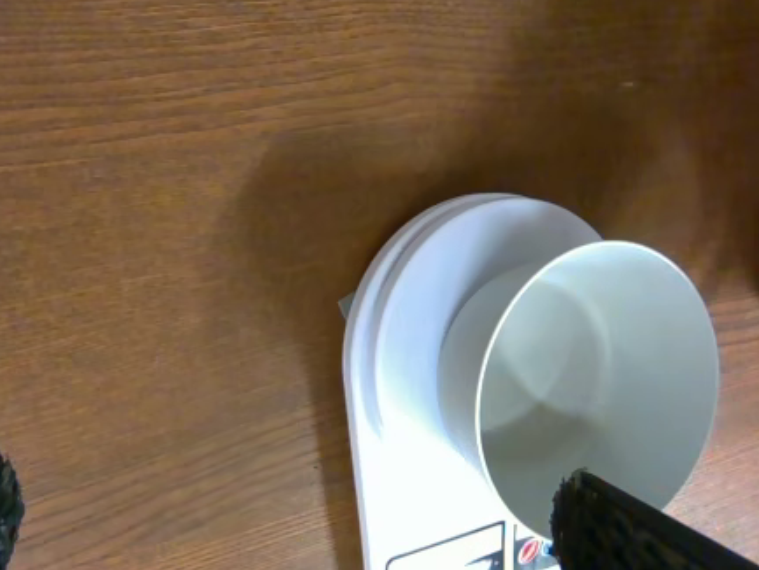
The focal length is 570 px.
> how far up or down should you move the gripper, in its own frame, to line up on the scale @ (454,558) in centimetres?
Down by 16.6 centimetres
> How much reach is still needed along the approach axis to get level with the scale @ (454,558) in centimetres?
12.4 centimetres
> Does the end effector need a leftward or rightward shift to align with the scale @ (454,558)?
Right
